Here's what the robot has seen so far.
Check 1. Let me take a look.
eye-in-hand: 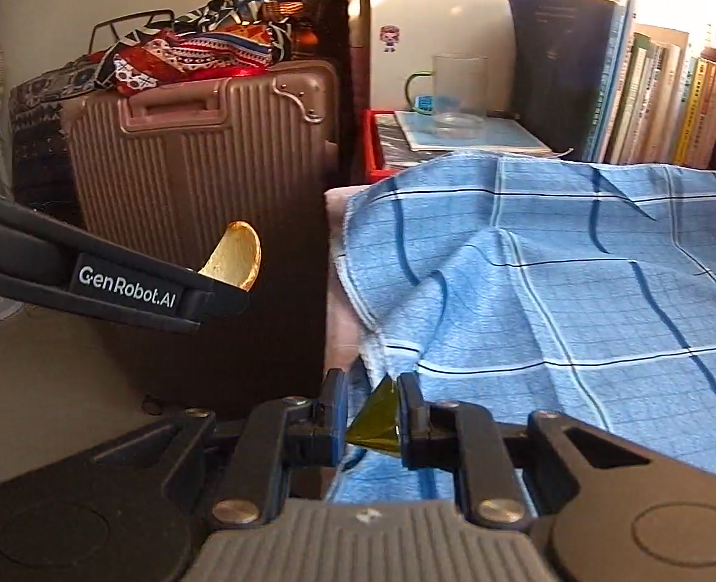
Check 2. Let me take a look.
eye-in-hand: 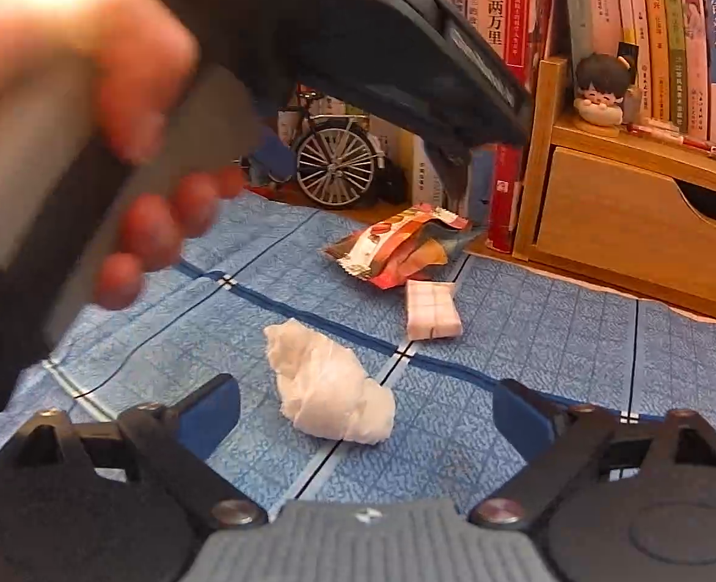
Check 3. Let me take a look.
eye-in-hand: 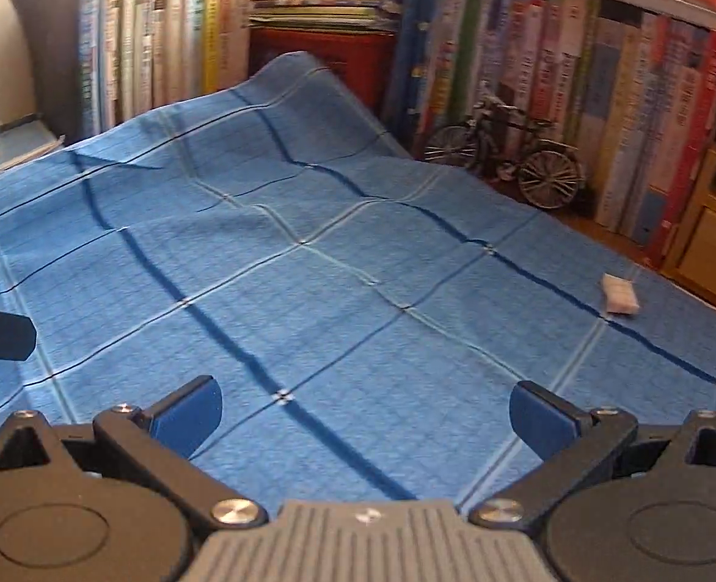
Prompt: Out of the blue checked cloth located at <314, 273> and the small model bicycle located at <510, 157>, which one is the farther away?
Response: small model bicycle

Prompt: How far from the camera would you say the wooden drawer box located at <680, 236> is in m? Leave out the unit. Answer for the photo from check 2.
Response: 0.224

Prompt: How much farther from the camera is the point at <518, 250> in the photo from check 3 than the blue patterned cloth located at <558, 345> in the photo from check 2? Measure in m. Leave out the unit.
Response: 0.154

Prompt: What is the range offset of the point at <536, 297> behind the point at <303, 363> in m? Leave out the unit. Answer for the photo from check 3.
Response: 0.060

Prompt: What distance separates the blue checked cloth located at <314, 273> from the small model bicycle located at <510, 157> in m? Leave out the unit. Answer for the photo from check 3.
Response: 0.269

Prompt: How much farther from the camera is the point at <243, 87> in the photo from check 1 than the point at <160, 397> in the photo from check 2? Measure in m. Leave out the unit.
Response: 0.423

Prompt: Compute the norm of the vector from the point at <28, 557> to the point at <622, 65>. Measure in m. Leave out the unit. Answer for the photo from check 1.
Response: 0.601

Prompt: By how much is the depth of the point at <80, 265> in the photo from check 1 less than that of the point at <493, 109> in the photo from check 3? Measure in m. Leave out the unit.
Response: 0.346

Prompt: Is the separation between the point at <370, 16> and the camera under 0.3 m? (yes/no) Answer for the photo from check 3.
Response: No.

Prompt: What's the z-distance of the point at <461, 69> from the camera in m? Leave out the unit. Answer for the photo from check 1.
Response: 0.484

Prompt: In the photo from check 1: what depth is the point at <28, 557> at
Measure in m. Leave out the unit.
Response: 0.039

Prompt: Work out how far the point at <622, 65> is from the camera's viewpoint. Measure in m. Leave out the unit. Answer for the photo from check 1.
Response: 0.423

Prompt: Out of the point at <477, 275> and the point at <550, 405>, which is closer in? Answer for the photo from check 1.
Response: point at <550, 405>

